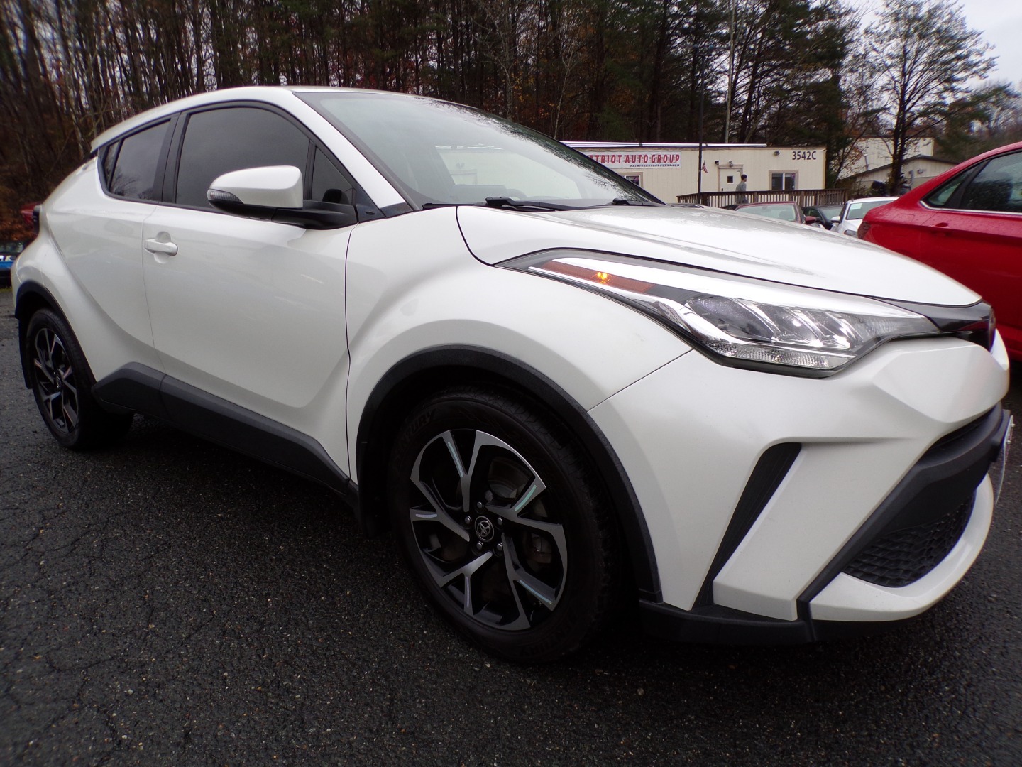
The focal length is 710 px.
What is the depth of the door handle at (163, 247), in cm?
242.2
